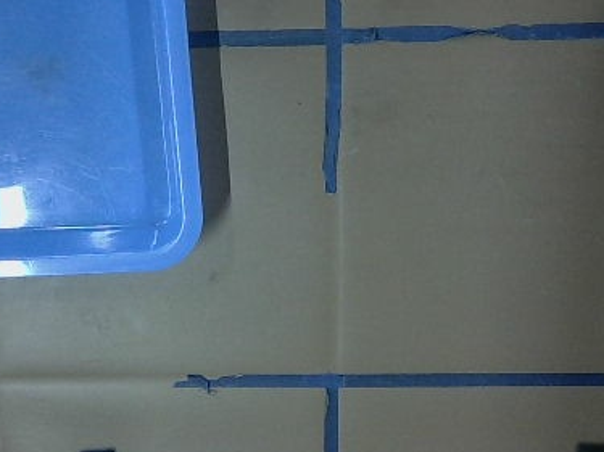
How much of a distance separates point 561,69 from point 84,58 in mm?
302

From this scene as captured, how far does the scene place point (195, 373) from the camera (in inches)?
21.07

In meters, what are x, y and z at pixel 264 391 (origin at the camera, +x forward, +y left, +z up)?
(0.538, 0.026, -0.118)

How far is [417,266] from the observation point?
51.0cm

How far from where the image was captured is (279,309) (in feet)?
1.706

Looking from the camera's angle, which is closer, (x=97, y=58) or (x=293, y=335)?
(x=97, y=58)

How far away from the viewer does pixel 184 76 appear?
44.4 cm

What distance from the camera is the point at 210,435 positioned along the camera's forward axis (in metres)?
0.549

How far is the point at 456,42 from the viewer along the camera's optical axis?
46.7cm

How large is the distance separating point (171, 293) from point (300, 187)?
0.384 ft

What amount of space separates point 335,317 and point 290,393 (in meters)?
0.066

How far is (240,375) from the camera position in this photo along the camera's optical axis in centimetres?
53.5

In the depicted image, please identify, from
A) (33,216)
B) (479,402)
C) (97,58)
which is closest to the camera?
(97,58)

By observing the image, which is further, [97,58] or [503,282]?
[503,282]

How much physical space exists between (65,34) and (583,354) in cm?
40.9

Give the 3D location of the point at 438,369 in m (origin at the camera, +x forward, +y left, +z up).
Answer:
(0.531, -0.096, -0.100)

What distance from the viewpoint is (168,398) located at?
54.1 centimetres

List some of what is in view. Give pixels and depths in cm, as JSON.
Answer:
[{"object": "tray", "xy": [177, 49], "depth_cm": 44.0}]
